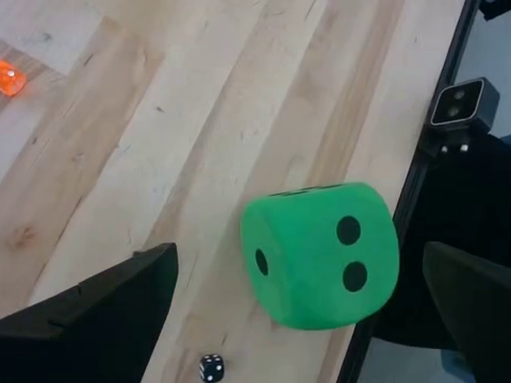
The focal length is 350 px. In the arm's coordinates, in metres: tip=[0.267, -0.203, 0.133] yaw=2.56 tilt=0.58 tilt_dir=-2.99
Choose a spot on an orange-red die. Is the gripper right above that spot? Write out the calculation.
Orange-red die: at (3, 76)
Going straight down, the gripper lands at: (196, 227)
Offset right in the picture ~ -0.111 m
Offset up in the picture ~ 0.089 m
Picture right, in the arm's axes = (cos(yaw), sin(yaw)) = (cos(2.56), sin(2.56)) = (-0.836, 0.549)
Picture up, in the arm's axes = (-sin(yaw), cos(yaw)) = (-0.549, -0.836)
Move = offset right * picture right + offset up * picture up = -0.111 * (-0.836, 0.549) + 0.089 * (-0.549, -0.836) = (0.044, -0.135) m
Target = tip + move = (0.267, -0.203) + (0.044, -0.135) = (0.311, -0.338) m
Length of the move = sqrt(0.044**2 + (-0.135)**2) = 0.142 m
Lined up (within 0.02 m)? 0.142 >= 0.02, so no
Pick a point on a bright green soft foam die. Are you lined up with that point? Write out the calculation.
Bright green soft foam die: at (317, 230)
Going straight down, the gripper lands at: (196, 227)
Offset right in the picture ~ 0.049 m
Offset up in the picture ~ 0.001 m
Picture right, in the arm's axes = (cos(yaw), sin(yaw)) = (cos(2.56), sin(2.56)) = (-0.836, 0.549)
Picture up, in the arm's axes = (-sin(yaw), cos(yaw)) = (-0.549, -0.836)
Move = offset right * picture right + offset up * picture up = 0.049 * (-0.836, 0.549) + 0.001 * (-0.549, -0.836) = (-0.042, 0.026) m
Target = tip + move = (0.267, -0.203) + (-0.042, 0.026) = (0.225, -0.177) m
Length of the move = sqrt((-0.042)**2 + 0.026**2) = 0.049 m
Lined up (within 0.02 m)? 0.049 >= 0.02, so no
